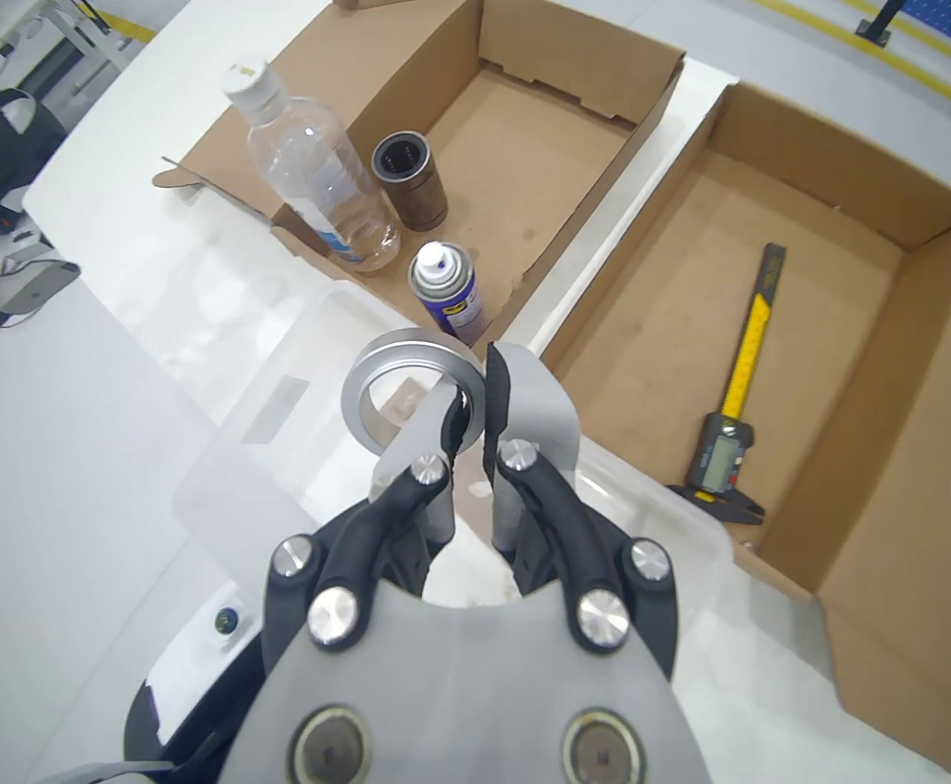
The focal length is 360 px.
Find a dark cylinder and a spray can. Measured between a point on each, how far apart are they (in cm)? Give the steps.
Dark cylinder: at (414, 179), depth ~ 28.6 cm
Spray can: at (444, 295), depth ~ 23.2 cm
Gap across the image ~ 11.2 cm
Depth gap = 28.6 - 23.2 = 5.4 cm
Distance = sqrt(gap across the image**2 + depth gap**2) = sqrt(11.2**2 + 5.4**2) = 12.4 cm
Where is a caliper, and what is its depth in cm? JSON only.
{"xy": [744, 373], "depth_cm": 27.3}
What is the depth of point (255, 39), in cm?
46.4
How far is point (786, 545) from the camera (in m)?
0.228
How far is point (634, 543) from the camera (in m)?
0.073
